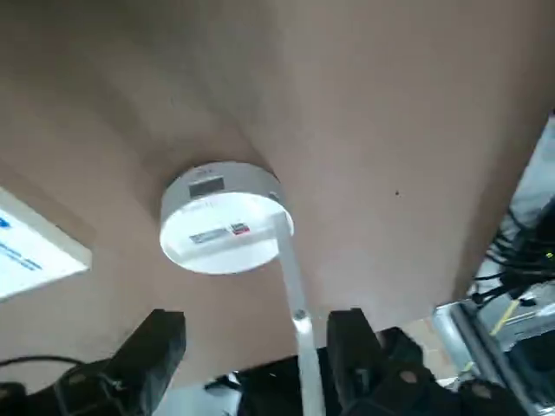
Question: Now find how far the point at column 527, row 71 is from the point at column 82, row 256. Report lengths in inches. Roughly is fine. Digits only.
Answer: 17

Question: Give me the depth of the point at column 19, row 37. Report lengths in inches. Roughly is fine. Digits only.
Answer: 7

Question: Give the depth of the point at column 82, row 256 relative to the camera. Report lengths in inches. Roughly is fine. Digits only.
Answer: 12

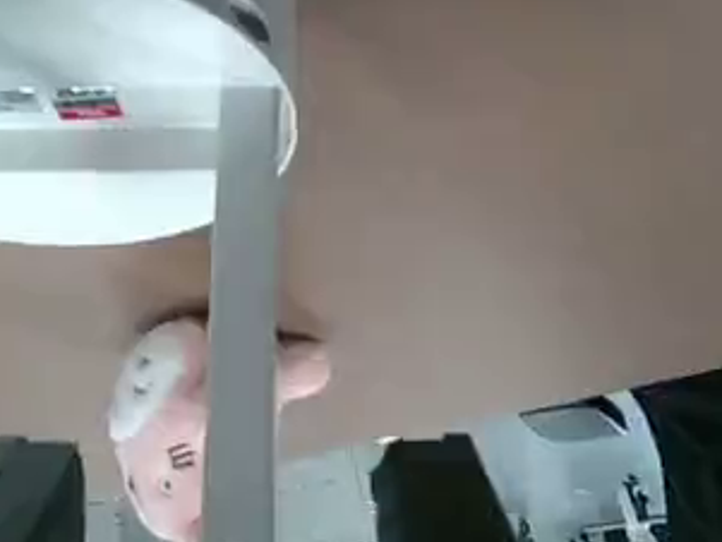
Question: Now find how far the point at column 586, row 229 is from the point at column 600, row 332. Report lengths in inches. Roughly is fine. Digits only.
Answer: 5

Question: Give me the depth of the point at column 61, row 262. Report lengths in inches. Roughly is fine. Digits only.
Answer: 14

Question: Give the depth of the point at column 586, row 229 relative to the camera. Report lengths in inches. Roughly is fine. Digits only.
Answer: 14

